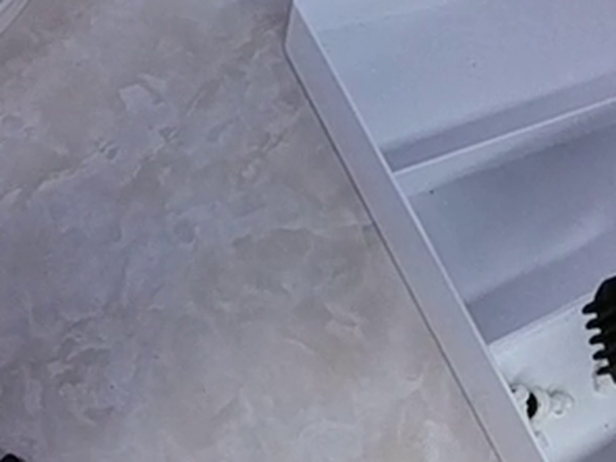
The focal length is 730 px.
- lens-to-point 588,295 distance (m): 0.32
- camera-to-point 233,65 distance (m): 0.35
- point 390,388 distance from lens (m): 0.29
